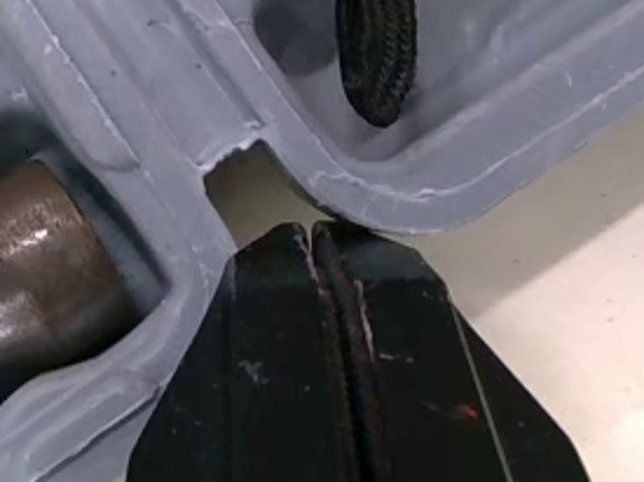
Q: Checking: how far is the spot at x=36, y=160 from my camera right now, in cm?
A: 9.3 centimeters
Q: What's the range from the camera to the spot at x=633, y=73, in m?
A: 0.096 meters
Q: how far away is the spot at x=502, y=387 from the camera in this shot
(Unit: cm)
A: 7.0 centimeters
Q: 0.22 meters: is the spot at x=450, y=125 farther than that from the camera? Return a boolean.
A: false
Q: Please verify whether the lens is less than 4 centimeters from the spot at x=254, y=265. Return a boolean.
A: false
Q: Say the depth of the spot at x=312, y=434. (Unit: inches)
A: 2.5 inches
